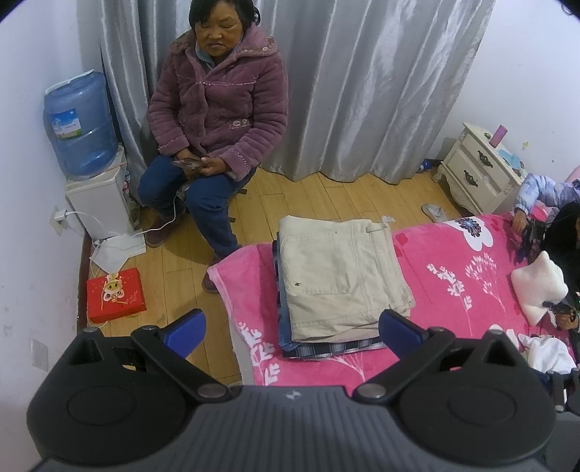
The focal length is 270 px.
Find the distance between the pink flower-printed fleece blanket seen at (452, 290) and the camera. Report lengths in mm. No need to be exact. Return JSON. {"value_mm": 672}
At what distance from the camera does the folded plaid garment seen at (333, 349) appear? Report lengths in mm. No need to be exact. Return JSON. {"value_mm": 492}
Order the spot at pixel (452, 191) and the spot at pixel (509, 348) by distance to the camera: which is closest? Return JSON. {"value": "spot at pixel (509, 348)"}
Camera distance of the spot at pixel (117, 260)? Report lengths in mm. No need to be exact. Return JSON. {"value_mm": 909}
